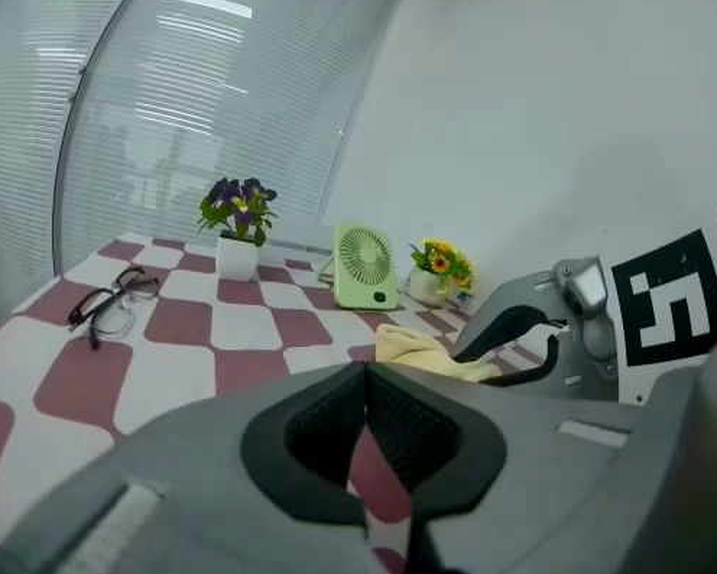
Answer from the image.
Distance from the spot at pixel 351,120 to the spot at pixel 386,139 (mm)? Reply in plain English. The spot at pixel 351,120 lies at a distance from the spot at pixel 386,139 of about 176 millimeters.
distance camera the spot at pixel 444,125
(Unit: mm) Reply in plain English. From the viewpoint of this photo, the spot at pixel 444,125 is 648 millimeters away.
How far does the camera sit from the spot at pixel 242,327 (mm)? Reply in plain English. Relative to the camera, the spot at pixel 242,327 sits at a depth of 224 millimeters.
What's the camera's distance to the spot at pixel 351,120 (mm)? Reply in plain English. Seen from the camera, the spot at pixel 351,120 lies at a depth of 749 millimeters.
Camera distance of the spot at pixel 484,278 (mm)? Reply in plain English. The picture puts the spot at pixel 484,278 at a depth of 537 millimeters.
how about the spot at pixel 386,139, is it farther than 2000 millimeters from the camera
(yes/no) No
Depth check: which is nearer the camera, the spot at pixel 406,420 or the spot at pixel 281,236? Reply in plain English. Comparing how far the spot at pixel 406,420 and the spot at pixel 281,236 are from the camera, the nearer is the spot at pixel 406,420.
